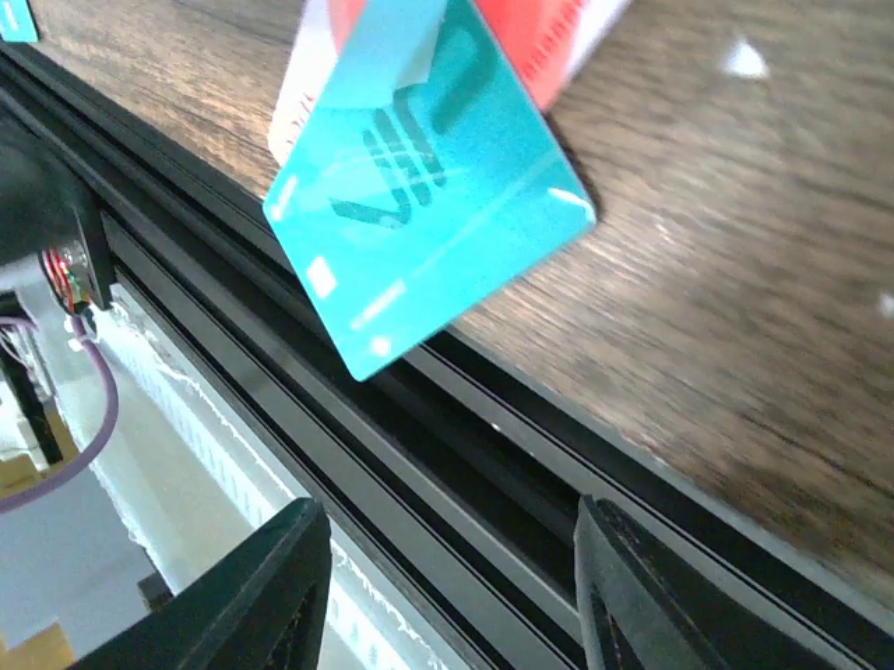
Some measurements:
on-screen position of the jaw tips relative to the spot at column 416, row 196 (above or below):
below
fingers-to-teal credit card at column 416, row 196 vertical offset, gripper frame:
0.052 m up
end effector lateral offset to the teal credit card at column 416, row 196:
0.007 m to the left
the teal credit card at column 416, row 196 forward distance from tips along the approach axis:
0.032 m
